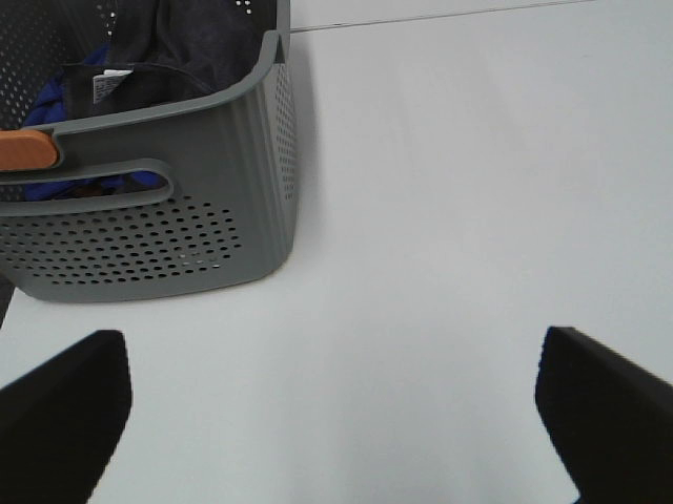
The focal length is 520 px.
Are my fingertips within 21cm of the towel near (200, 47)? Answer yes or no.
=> No
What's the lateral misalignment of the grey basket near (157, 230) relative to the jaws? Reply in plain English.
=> Lining my fingers up with the grey basket near (157, 230) takes a sideways move of 4.7in left.
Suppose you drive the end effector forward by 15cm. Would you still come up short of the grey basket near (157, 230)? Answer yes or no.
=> Yes
